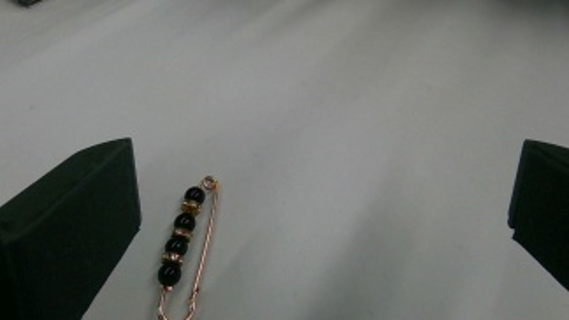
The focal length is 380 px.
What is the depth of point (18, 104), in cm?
16.7
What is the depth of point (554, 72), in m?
0.234
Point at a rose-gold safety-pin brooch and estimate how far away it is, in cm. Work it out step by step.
Location: (185, 224)
Endpoints: (165, 247), (206, 255)
Apparent span = sqrt((206 - 165)**2 + (255 - 247)**2) = 42 px
Actual span ~ 1.5 cm
Depth = focal length * actual span / apparent span = 380 * 1.5 / 42 = 13.6 cm
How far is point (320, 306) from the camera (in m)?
0.130
